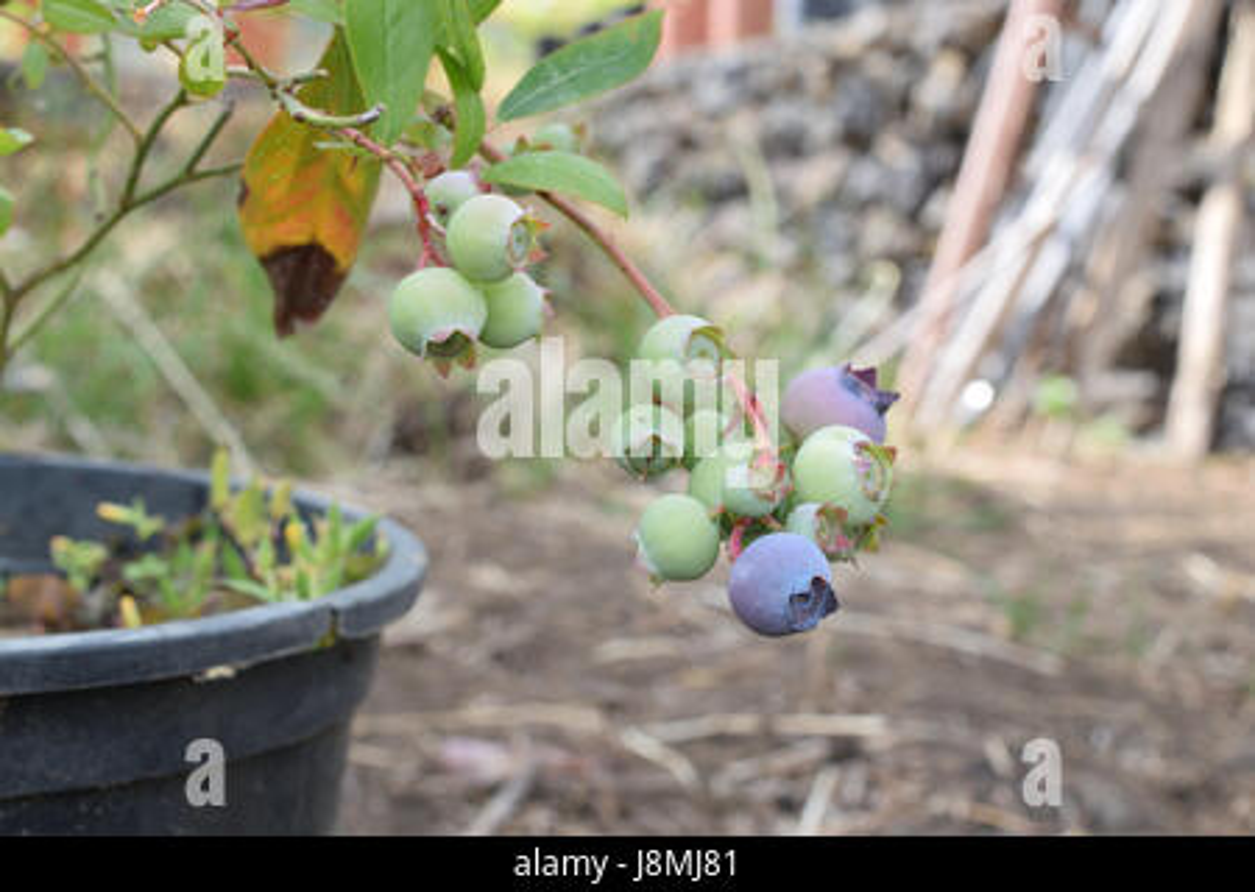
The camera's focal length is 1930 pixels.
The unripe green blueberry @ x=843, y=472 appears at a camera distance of 0.22 meters.
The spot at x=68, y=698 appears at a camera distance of 0.30 meters.
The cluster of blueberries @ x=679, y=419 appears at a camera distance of 0.24 meters.
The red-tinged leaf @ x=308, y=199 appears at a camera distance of 0.31 meters.
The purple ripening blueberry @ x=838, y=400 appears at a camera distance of 0.24 meters.
